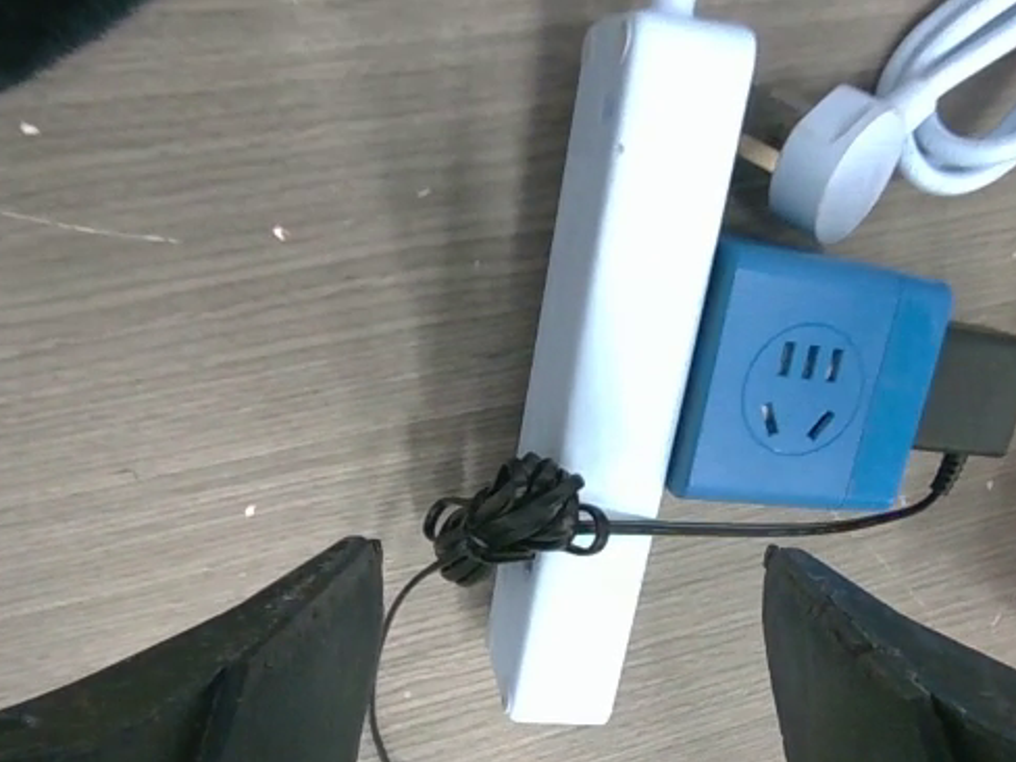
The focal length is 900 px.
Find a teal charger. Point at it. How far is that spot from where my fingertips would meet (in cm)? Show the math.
Where the fingertips would meet: at (569, 559), depth ≈ 14.9 cm
Teal charger: at (821, 336), depth ≈ 20.2 cm
Ahead = object depth - fingertip depth = 20.2 - 14.9 = 5.3 cm
Right of the fingertips ≈ 5.6 cm
Down from the fingertips ≈ -4.4 cm
Distance = sqrt(ahead^2 + right^2 + down^2) = sqrt(5.3^2 + 5.6^2 + (-4.4)^2) = 8.9 cm
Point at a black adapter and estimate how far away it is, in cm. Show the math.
Position in the image: (985, 361)
Opposite edges: (959, 453), (996, 331)
Span in the image = sqrt((996 - 959)^2 + (453 - 331)^2) = 127 px
Real span ≈ 3.4 cm
Depth = focal length * real span / span in the image = 900 * 3.4 / 127 = 24.1 cm
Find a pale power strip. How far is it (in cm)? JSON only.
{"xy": [667, 71], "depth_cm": 18.2}
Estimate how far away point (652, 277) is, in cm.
19.4
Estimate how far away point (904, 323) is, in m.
0.207
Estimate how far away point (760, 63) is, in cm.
23.8
